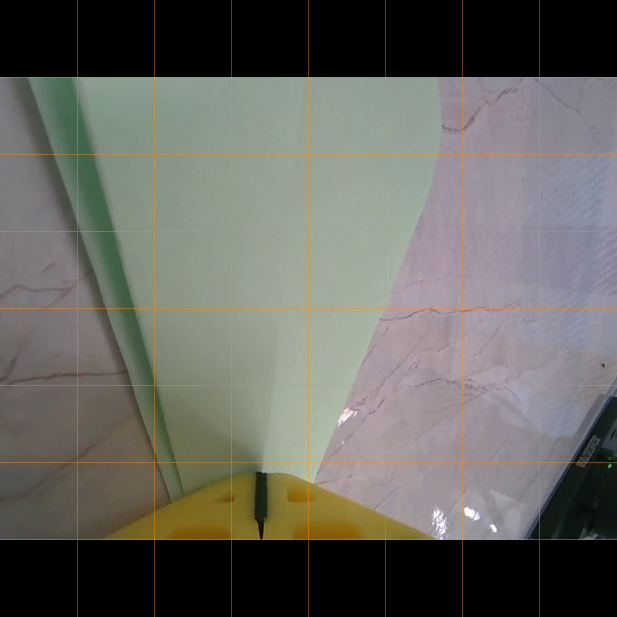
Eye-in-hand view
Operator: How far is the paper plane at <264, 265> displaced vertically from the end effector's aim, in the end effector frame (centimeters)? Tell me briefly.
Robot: I'd say 4.6 cm up.
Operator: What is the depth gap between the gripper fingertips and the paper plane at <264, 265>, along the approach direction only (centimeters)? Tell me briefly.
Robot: 1.6 cm ahead.
